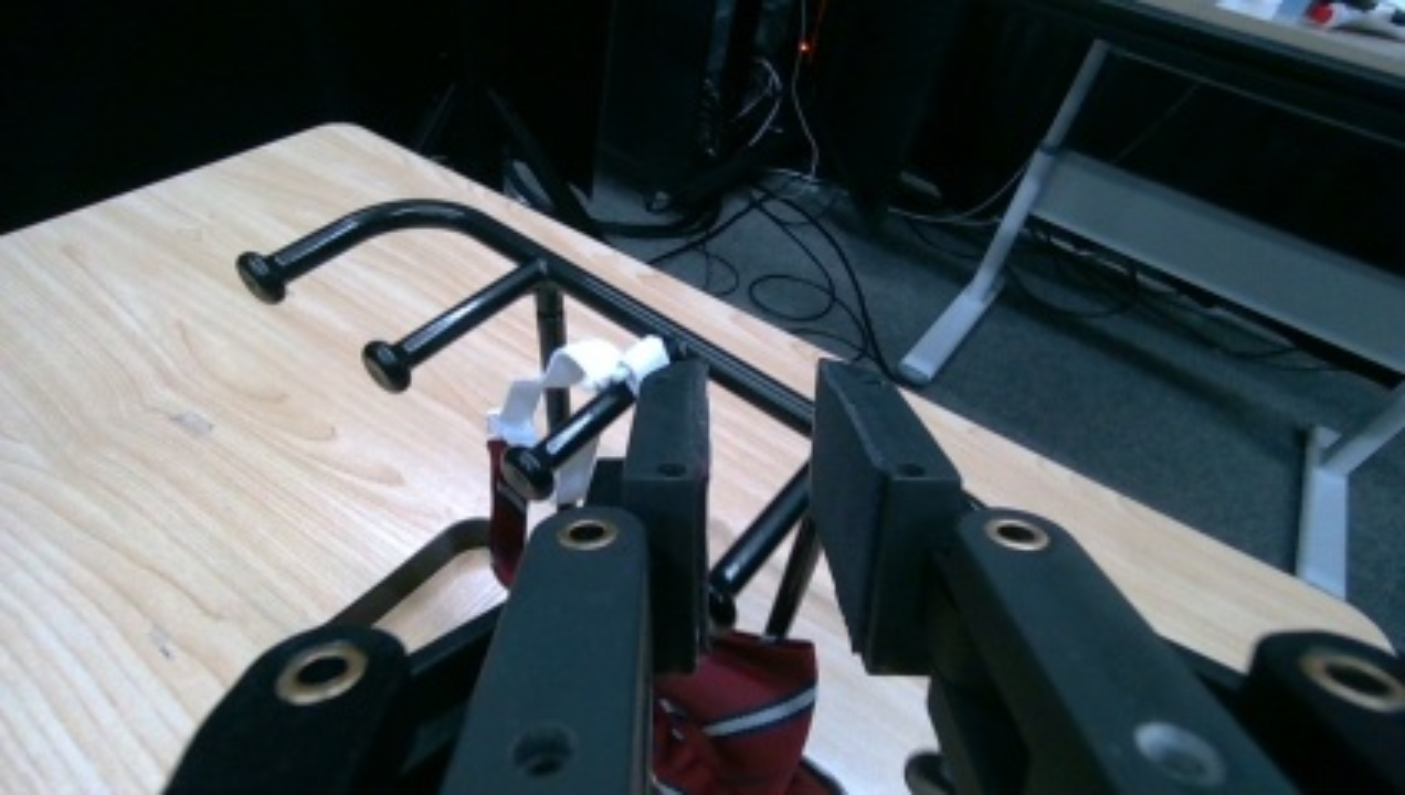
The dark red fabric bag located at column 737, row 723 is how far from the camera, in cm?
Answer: 21.4 cm
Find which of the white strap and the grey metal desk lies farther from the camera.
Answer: the grey metal desk
